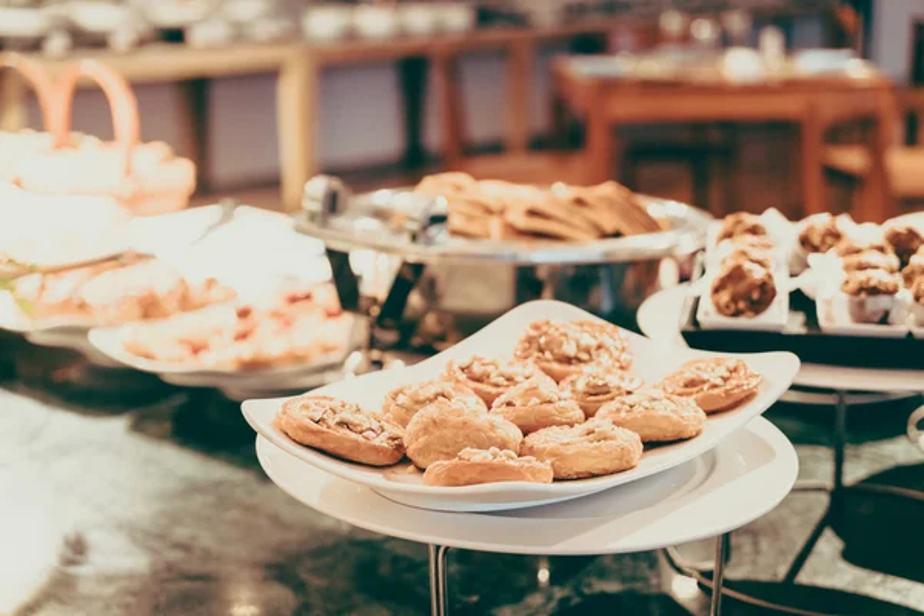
line length pixel x=858, y=444 to the wooden table at x=735, y=108	3.2 m.
distance from camera to the chocolate pastry at x=743, y=290	1.5 m.
real distance the chocolate pastry at x=743, y=290 to the pastry at x=341, y=430	0.5 m.
pixel x=74, y=487 range from camera	1.6 m.
